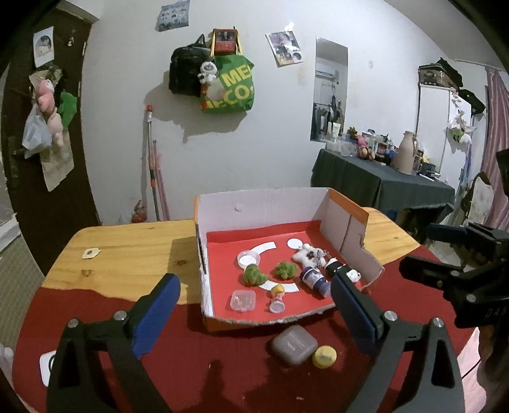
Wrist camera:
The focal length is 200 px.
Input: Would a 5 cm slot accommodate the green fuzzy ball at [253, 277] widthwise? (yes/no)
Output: Yes
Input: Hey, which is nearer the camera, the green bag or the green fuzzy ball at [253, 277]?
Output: green fuzzy ball
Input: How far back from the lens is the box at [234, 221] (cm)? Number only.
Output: 39.4
